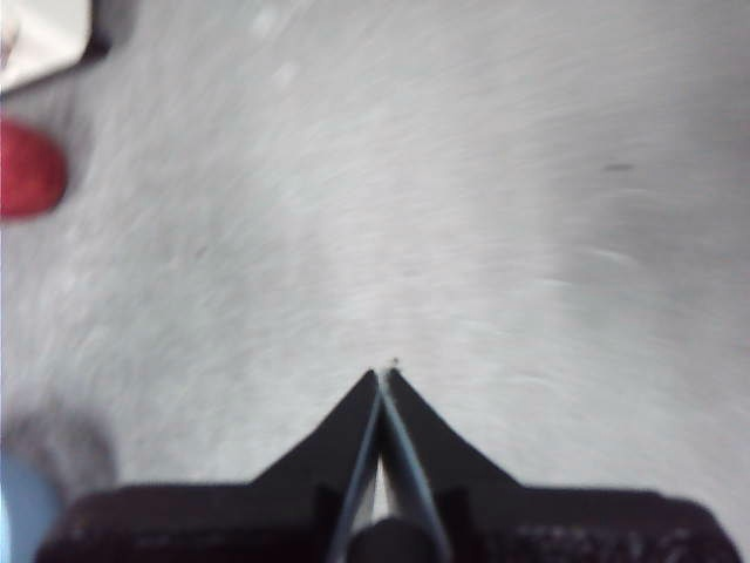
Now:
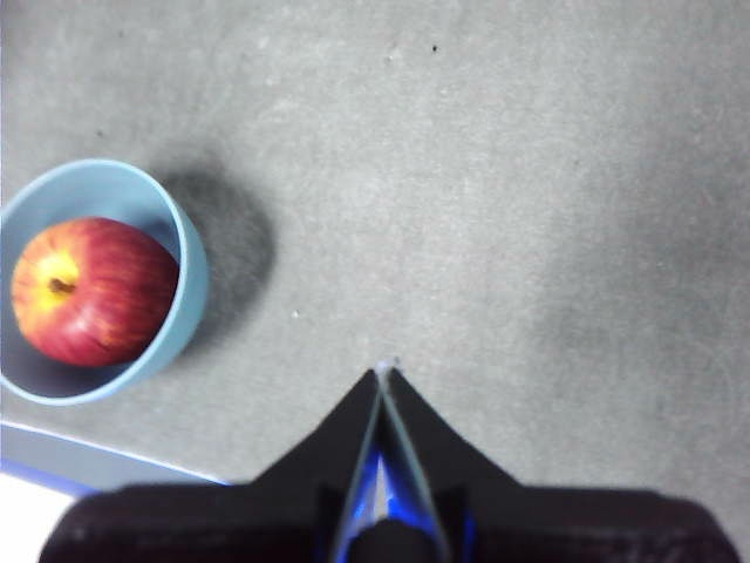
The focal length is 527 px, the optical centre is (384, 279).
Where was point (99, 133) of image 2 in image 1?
out of view
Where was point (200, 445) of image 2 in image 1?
out of view
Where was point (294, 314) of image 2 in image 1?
hidden
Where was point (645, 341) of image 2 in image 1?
hidden
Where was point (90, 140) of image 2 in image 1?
out of view
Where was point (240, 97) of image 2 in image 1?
[74, 337]
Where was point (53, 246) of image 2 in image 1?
out of view
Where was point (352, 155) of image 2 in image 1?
[165, 368]
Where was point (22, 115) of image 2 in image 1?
out of view
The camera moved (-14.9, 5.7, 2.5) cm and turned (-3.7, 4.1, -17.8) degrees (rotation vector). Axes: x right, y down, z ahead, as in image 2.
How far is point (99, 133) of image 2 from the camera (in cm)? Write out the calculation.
Match in image 1: out of view, so can't triangulate
Estimated depth ≈ 34.1 cm
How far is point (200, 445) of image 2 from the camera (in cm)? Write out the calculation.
Match in image 1: out of view, so can't triangulate
Estimated depth ≈ 28.2 cm
